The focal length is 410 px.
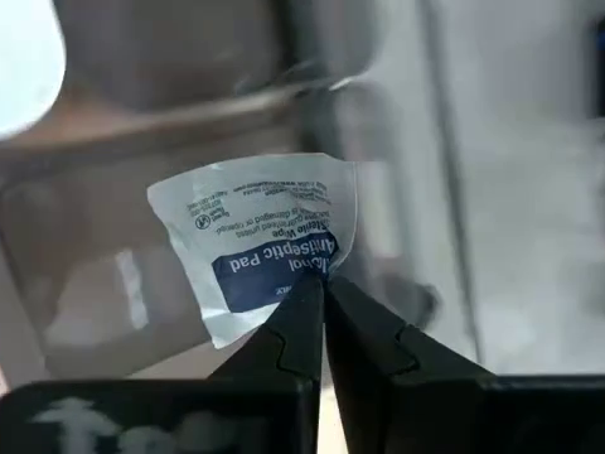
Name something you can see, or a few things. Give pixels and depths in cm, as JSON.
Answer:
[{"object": "grey bin", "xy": [80, 290], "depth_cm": 21.3}]

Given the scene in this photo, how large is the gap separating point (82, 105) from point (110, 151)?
26 millimetres

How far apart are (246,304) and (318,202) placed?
0.117ft

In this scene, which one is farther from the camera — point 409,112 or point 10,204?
point 409,112

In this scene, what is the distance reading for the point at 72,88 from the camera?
201 mm

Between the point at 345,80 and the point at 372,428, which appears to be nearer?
the point at 372,428

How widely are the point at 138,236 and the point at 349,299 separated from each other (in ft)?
0.556

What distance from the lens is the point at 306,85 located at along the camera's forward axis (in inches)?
10.60

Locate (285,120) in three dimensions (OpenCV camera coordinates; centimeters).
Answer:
(-1.1, -6.7, 26.4)

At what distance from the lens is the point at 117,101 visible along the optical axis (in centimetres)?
21.3

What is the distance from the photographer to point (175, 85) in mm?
227

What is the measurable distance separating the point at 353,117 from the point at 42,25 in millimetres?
203

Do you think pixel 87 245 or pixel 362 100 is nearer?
pixel 87 245

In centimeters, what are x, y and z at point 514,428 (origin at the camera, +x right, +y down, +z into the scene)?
(2.0, 1.9, 3.8)

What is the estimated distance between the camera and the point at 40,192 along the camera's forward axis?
199mm

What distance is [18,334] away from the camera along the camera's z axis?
20.0cm

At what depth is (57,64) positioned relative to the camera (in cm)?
13.0

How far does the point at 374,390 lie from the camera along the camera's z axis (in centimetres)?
6.6
